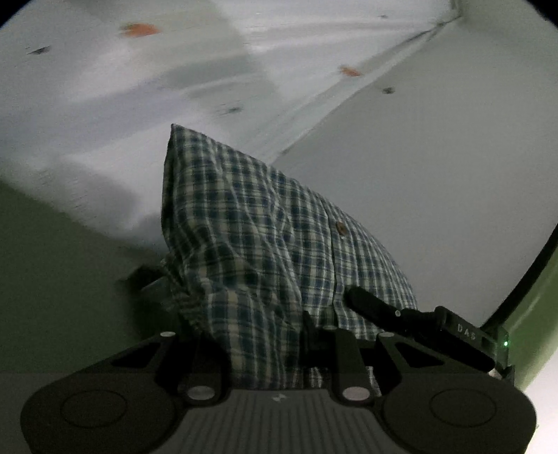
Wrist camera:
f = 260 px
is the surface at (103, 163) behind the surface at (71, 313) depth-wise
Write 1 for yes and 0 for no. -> 1
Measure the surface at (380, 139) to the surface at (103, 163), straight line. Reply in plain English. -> Roughly 0.68 meters in a straight line.
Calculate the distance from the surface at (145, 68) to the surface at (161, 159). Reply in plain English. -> It's about 0.21 meters.
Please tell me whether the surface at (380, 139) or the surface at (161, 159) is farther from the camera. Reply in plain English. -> Probably the surface at (380, 139).
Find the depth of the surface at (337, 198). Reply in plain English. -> It's about 0.65 meters away.
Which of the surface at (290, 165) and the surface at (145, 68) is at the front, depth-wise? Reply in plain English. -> Closer: the surface at (145, 68)
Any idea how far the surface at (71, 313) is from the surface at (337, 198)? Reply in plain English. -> Just about 0.62 meters.
